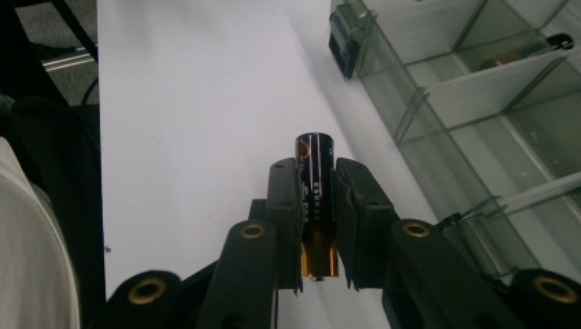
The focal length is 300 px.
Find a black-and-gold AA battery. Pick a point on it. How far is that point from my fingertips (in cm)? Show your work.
Where the fingertips would meet: pixel (313, 181), depth ≈ 11.2 cm
Black-and-gold AA battery: pixel (313, 145), depth ≈ 10.6 cm
Ahead = object depth - fingertip depth = 10.6 - 11.2 = -0.6 cm
Right of the fingertips ≈ -0.1 cm
Down from the fingertips ≈ -1.3 cm
Straight-line distance = √(ahead² + right² + down²) = √((-0.6)² + (-0.1)² + (-1.3)²) = 1.4 cm
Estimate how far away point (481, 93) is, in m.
0.13
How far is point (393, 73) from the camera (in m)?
0.13
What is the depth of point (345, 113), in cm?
16.5
